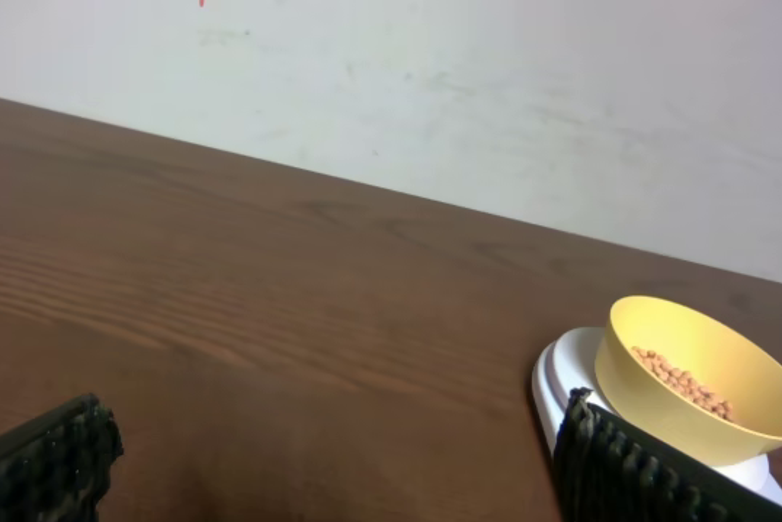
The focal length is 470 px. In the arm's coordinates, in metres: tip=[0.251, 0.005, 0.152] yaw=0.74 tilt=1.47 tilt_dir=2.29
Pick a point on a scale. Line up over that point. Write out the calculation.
Scale: pixel (564, 368)
Spot straight below the gripper: below the picture
Error right in the picture ≈ 0.187 m
Error up in the picture ≈ 0.176 m
Picture right, in the arm's axes = (cos(yaw), sin(yaw)) = (cos(0.74), sin(0.74)) = (0.738, 0.674)
Picture up, in the arm's axes = (-sin(yaw), cos(yaw)) = (-0.674, 0.738)
Move = error right · picture right + error up · picture up = 0.187 · (0.738, 0.674) + 0.176 · (-0.674, 0.738) = (0.019, 0.256) m
Target = tip + move = (0.251, 0.005) + (0.019, 0.256) = (0.270, 0.261) m
Length of the move = √(0.019² + 0.256²) = 0.257 m
Lined up before moving (within 0.02 m)? 0.257 ≥ 0.02, so no
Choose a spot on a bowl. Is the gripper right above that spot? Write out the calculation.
Bowl: pixel (654, 324)
Spot straight below the gripper: below the picture
Error right in the picture ≈ 0.254 m
Error up in the picture ≈ 0.204 m
Picture right, in the arm's axes = (cos(yaw), sin(yaw)) = (cos(0.74), sin(0.74)) = (0.738, 0.674)
Picture up, in the arm's axes = (-sin(yaw), cos(yaw)) = (-0.674, 0.738)
Move = error right · picture right + error up · picture up = 0.254 · (0.738, 0.674) + 0.204 · (-0.674, 0.738) = (0.050, 0.322) m
Target = tip + move = (0.251, 0.005) + (0.050, 0.322) = (0.301, 0.327) m
Length of the move = √(0.050² + 0.322²) = 0.326 m
Lined up (within 0.02 m)? 0.326 ≥ 0.02, so no
